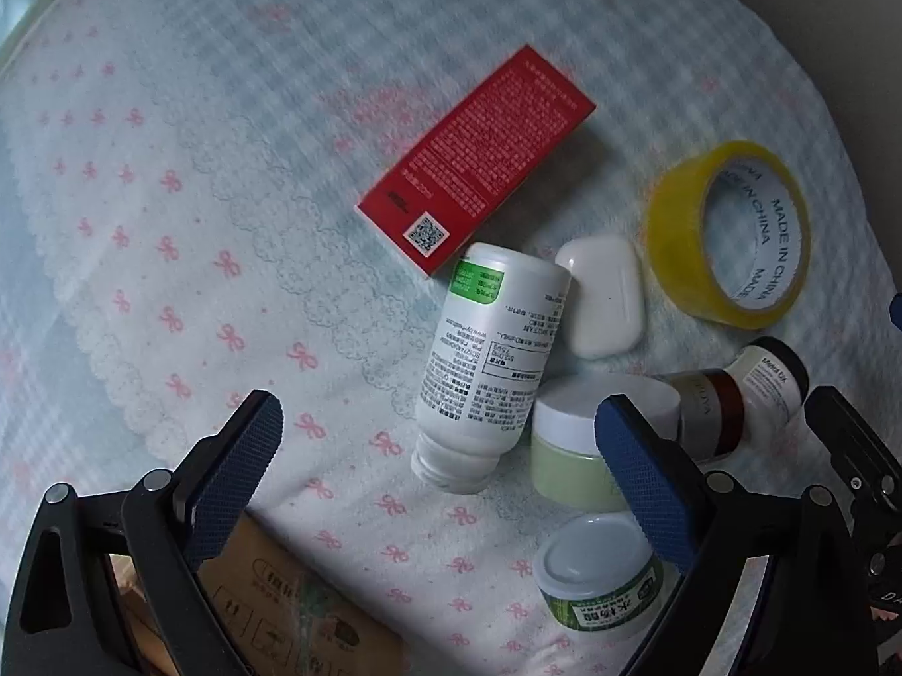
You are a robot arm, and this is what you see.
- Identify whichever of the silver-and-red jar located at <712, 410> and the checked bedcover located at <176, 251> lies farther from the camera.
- The checked bedcover.
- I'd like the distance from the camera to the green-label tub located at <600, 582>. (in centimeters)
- Approx. 15.1 centimeters.
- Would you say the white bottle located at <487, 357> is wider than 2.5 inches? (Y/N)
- N.
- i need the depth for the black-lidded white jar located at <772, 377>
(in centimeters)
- Approx. 15.9 centimeters.
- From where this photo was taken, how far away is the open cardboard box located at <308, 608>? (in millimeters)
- Approx. 172 millimeters.
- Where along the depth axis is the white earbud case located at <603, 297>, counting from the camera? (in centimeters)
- Approx. 17.5 centimeters.
